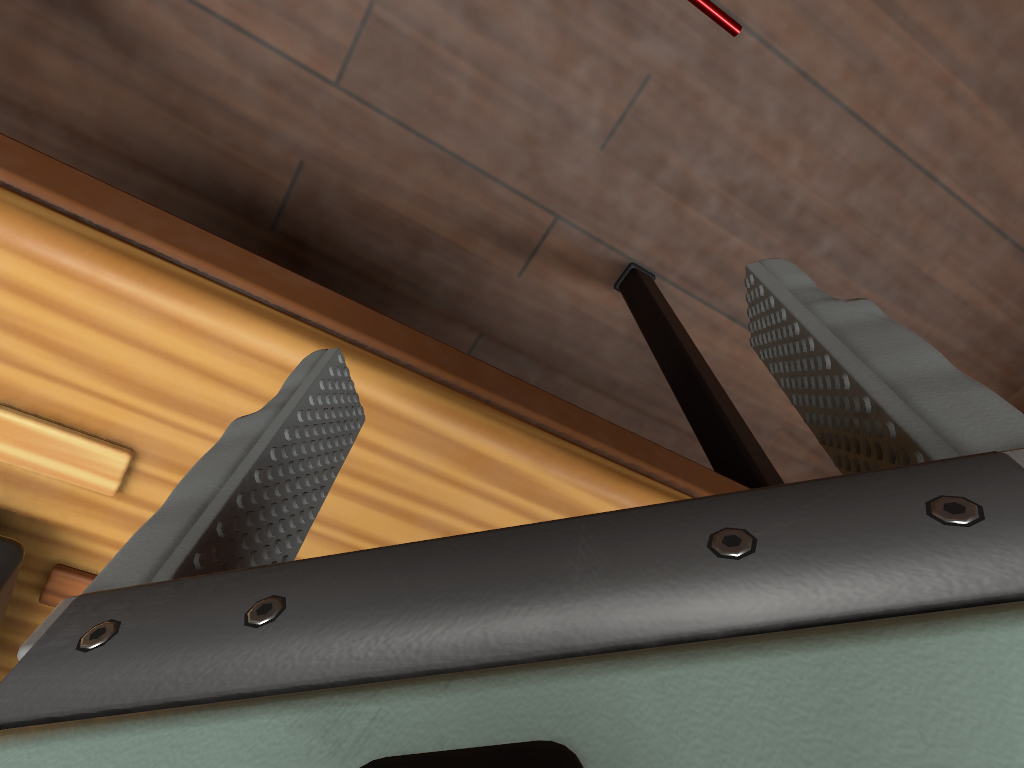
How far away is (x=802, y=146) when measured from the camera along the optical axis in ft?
3.69

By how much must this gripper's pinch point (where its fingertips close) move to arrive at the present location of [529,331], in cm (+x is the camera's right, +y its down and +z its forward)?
(2.5, -9.0, 108.6)

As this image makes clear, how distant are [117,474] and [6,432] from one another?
0.06m

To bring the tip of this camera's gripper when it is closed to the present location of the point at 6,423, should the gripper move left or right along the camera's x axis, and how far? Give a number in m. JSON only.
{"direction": "left", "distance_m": 0.291}

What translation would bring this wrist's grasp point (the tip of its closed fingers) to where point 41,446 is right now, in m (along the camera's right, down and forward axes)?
(-0.279, 0.046, 0.199)

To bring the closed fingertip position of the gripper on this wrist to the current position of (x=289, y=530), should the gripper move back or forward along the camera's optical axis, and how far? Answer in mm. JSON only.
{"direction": "back", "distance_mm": 43}

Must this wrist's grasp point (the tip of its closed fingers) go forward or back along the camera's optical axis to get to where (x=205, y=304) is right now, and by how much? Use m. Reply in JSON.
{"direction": "forward", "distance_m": 0.176}

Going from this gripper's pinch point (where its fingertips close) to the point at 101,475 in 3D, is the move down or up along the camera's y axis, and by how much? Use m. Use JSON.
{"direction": "down", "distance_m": 0.065}

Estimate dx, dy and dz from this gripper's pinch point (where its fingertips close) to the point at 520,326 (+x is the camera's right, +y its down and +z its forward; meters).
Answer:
(0.008, -0.098, 1.079)

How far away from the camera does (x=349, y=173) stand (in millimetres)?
1083

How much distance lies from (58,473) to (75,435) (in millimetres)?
31

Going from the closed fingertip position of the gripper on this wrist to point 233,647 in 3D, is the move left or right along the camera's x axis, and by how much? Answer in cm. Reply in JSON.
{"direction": "left", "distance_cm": 3.7}

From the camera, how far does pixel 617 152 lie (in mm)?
1103

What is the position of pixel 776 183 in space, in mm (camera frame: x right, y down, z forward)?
(458, -347, 1157)

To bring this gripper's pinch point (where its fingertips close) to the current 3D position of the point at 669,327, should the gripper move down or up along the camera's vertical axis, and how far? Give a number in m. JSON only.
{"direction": "up", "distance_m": 0.075}

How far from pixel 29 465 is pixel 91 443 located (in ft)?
0.13

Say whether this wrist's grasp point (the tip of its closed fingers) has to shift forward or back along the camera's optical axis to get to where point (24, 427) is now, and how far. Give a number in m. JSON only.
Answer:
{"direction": "forward", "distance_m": 0.191}

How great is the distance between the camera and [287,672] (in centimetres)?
6.5

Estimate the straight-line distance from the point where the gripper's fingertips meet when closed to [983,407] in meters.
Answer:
0.11

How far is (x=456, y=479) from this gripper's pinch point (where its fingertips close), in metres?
0.27
